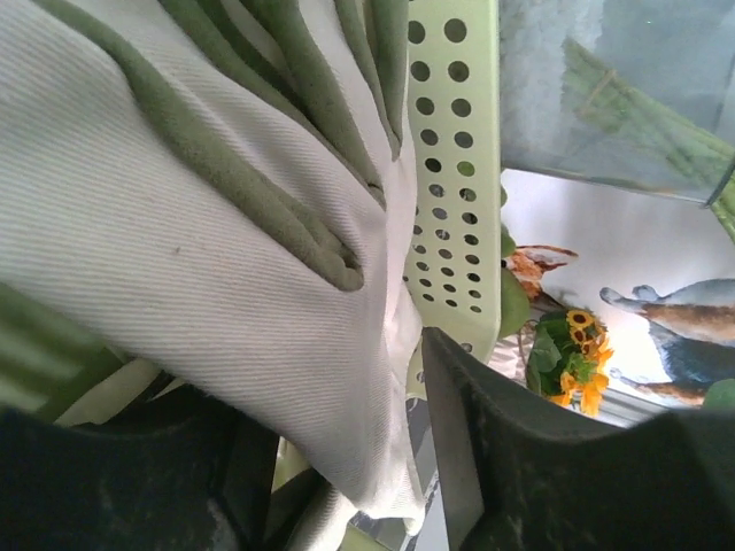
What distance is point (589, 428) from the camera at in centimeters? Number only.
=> 6.3
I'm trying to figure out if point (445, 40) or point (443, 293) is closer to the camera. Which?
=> point (445, 40)
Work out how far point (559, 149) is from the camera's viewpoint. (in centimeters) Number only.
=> 20.0
